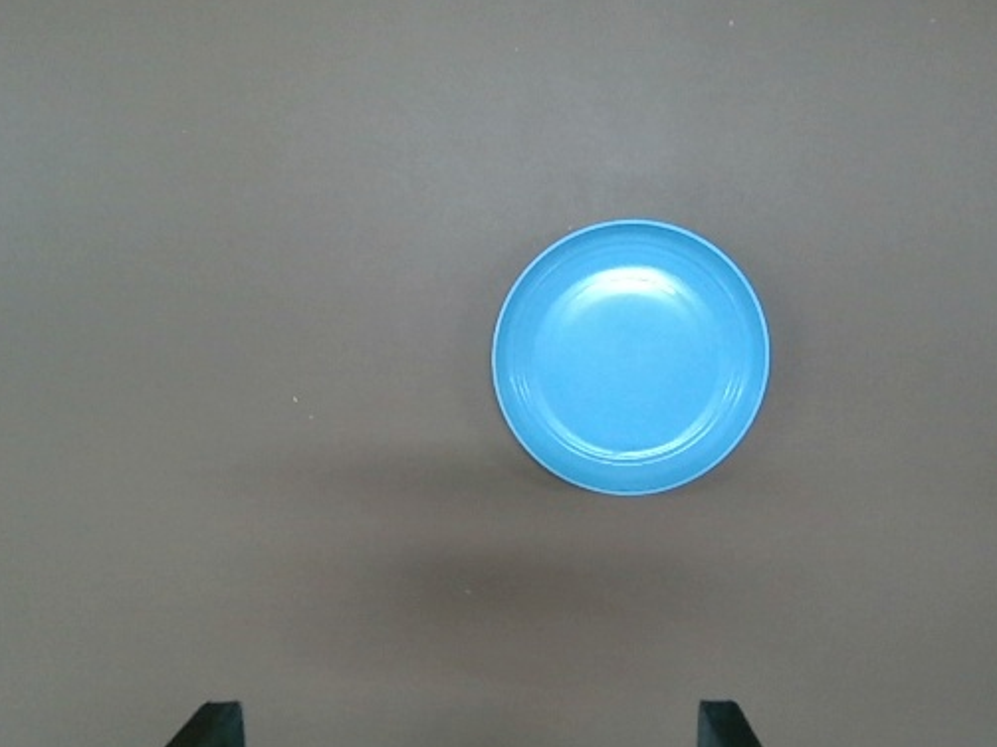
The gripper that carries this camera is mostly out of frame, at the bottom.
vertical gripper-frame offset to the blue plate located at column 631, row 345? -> up: 0.088 m
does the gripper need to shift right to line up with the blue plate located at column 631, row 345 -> yes
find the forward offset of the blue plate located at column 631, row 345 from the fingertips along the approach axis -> about 0.410 m
